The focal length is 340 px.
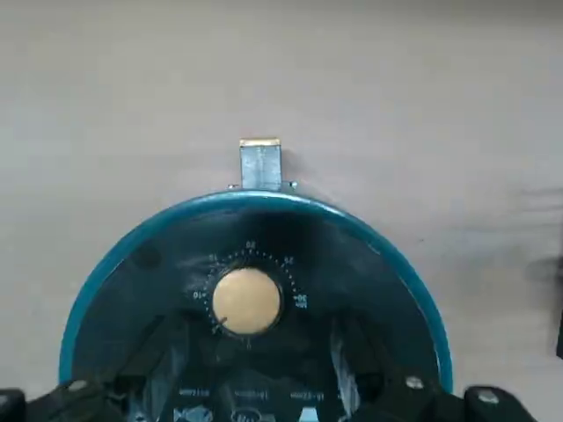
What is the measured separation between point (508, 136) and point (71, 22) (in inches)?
21.96

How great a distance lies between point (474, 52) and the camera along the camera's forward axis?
409 millimetres

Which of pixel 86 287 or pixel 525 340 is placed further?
pixel 525 340

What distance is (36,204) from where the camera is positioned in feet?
1.429

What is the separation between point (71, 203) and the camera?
43.4 cm

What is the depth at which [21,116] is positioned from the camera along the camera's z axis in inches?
16.83

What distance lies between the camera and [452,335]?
0.435 metres

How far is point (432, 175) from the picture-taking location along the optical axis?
42.1 centimetres

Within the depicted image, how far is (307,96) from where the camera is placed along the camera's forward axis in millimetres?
417

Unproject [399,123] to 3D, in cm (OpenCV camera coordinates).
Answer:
(14.2, -11.2, 41.7)

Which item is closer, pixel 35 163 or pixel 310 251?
pixel 310 251

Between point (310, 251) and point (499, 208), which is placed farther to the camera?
point (499, 208)

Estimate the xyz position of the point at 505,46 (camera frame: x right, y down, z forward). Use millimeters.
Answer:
(267, -204, 407)

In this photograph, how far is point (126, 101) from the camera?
1.388ft

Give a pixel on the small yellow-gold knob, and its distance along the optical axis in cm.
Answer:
[247,301], 15.4 cm

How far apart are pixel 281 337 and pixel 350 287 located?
43mm

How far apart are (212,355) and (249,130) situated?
0.998 ft

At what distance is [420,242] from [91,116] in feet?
1.456
